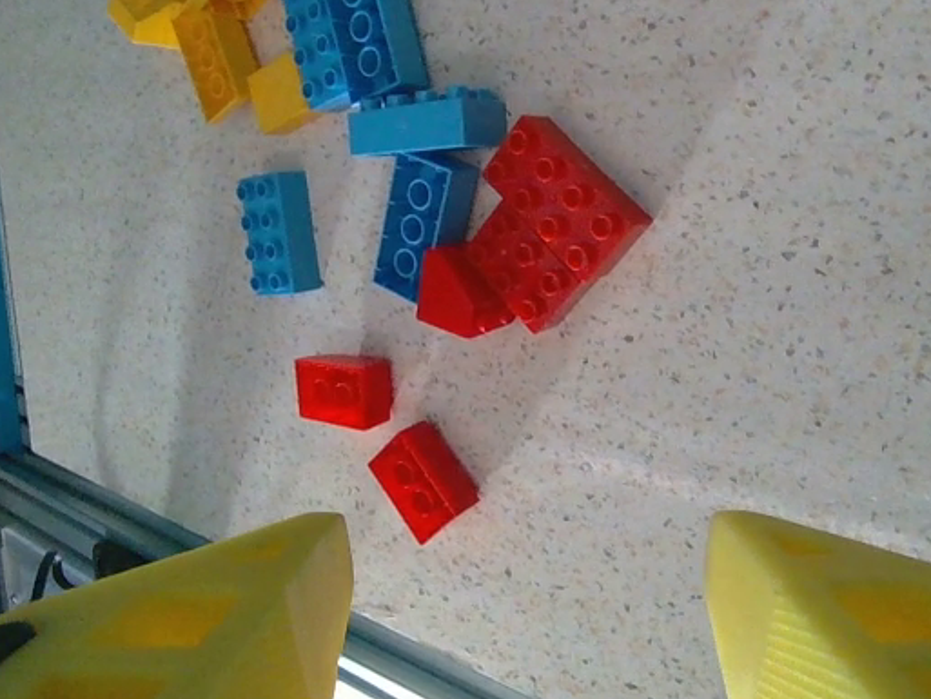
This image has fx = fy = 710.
Sharing only one half of the picture, right or left, which half would mostly show the yellow brick at (213, 40)?
Left.

Tapping the yellow brick at (213, 40) on its right edge sends it which way, away from the centre or toward the centre of the image?
Away from the centre.

Which way should the blue brick at (273, 198) slide to get closer to the centre of the photo, left or right?
Right.

